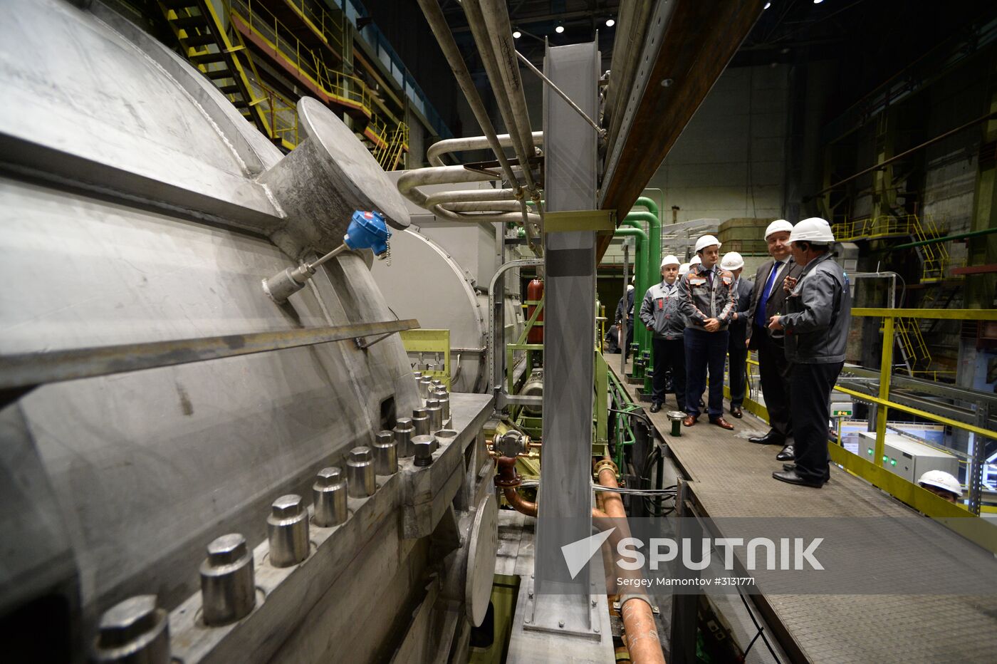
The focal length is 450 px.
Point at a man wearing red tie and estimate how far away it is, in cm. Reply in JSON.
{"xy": [773, 339], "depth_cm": 329.5}
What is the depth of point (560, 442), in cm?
213.2
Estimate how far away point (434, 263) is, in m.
4.319
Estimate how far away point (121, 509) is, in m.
1.024
